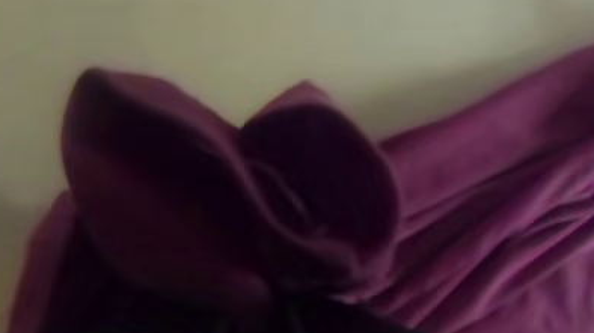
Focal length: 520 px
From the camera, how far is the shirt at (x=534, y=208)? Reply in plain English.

Measured from the camera, the shirt at (x=534, y=208) is 23.6 cm away.

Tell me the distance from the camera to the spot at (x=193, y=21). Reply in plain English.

In this image, the depth of the spot at (x=193, y=21) is roughly 25.4 cm.

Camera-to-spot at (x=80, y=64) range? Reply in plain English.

The camera depth at the spot at (x=80, y=64) is 23.1 cm.

